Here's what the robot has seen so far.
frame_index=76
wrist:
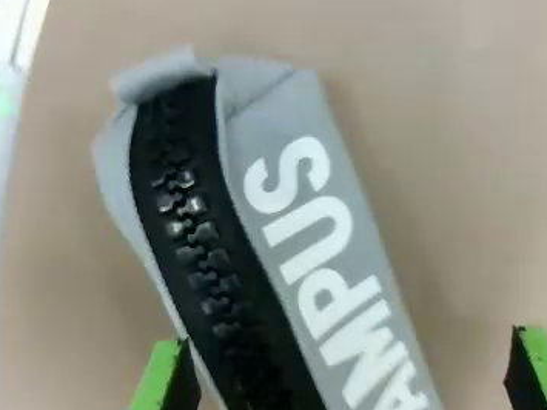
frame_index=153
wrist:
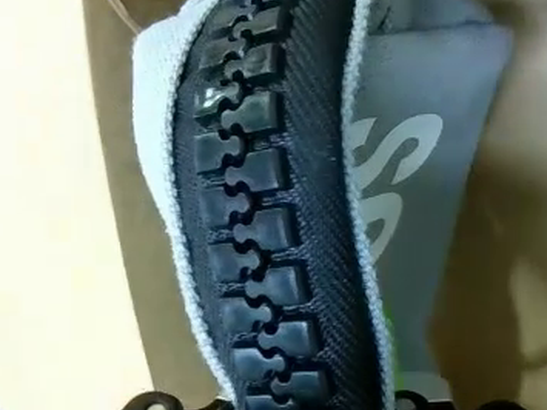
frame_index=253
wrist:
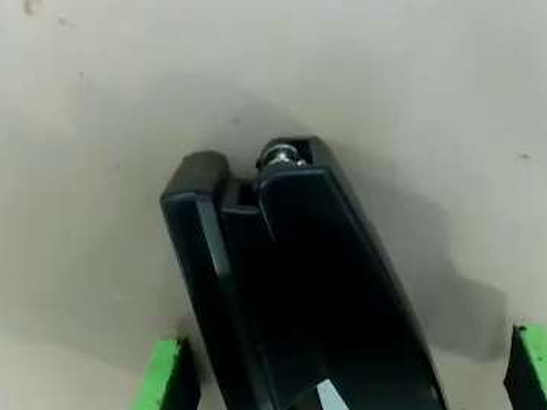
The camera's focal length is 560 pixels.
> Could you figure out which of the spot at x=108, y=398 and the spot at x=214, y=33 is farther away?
the spot at x=108, y=398
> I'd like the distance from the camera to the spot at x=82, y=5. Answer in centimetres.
12.2 cm
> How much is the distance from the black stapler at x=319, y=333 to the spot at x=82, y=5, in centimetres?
9.2 cm
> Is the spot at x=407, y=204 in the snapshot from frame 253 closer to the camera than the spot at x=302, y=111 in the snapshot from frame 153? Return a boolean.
false
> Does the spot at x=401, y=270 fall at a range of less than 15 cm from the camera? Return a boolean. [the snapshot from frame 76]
false
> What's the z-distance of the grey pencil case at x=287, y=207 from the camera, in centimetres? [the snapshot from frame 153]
7.5 cm
